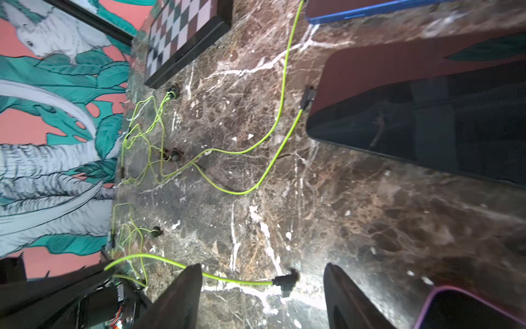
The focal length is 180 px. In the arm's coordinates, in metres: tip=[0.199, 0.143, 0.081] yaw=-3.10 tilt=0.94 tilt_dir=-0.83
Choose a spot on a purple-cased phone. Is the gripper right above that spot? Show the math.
Purple-cased phone: at (469, 311)
Where the gripper would land: (321, 251)
Offset right in the picture ≈ 0.077 m
Offset up in the picture ≈ -0.015 m
Picture right, in the arm's axes = (cos(yaw), sin(yaw)) = (cos(-3.10), sin(-3.10)) = (-0.999, -0.042)
Picture up, in the arm's axes = (-sin(yaw), cos(yaw)) = (0.042, -0.999)
Move = offset right × picture right + offset up × picture up = 0.077 × (-0.999, -0.042) + (-0.015) × (0.042, -0.999) = (-0.078, 0.012) m
Target = tip + move = (0.199, 0.143) + (-0.078, 0.012) = (0.121, 0.155) m
Distance to move = √((-0.078)² + 0.012²) = 0.079 m
Lined up (within 0.02 m)? 0.079 ≥ 0.02, so no
